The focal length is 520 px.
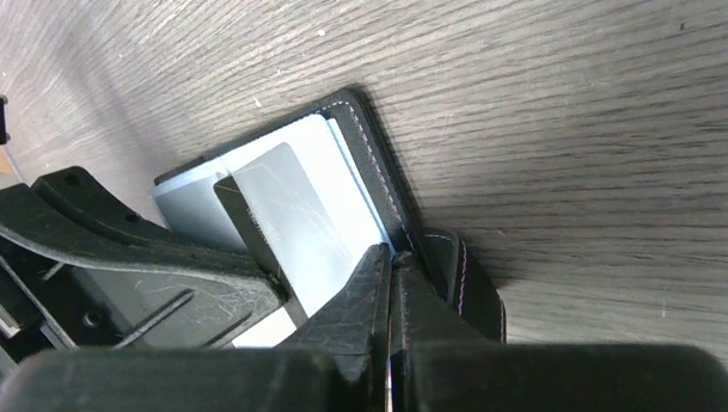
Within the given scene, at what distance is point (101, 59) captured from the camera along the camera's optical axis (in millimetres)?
249

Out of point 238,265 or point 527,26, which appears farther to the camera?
point 238,265

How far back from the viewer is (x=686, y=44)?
0.078 meters

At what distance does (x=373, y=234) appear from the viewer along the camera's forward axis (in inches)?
5.90

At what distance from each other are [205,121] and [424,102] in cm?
11.2

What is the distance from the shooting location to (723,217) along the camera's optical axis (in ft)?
0.280

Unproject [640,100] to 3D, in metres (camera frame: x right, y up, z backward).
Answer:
(0.049, 0.019, -0.087)

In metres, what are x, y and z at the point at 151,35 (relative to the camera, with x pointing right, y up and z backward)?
(-0.081, 0.066, -0.203)

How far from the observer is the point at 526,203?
4.51 inches

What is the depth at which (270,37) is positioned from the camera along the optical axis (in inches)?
5.99

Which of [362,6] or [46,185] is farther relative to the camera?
[46,185]

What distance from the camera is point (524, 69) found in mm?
100

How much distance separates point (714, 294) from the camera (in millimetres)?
93

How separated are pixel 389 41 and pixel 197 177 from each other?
115mm

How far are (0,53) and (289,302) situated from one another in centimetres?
30.9

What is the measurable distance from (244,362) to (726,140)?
0.084m

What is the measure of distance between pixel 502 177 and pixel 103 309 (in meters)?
0.175

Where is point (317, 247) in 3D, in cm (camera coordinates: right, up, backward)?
(-1.5, -1.4, -17.2)

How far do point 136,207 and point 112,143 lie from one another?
0.136 feet

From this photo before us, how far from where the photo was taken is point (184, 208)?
8.83 inches

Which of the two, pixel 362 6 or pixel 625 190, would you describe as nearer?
pixel 625 190

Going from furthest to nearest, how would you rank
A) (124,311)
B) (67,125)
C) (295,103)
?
1. (67,125)
2. (124,311)
3. (295,103)

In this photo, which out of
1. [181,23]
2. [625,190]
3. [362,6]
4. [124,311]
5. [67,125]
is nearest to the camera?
[625,190]
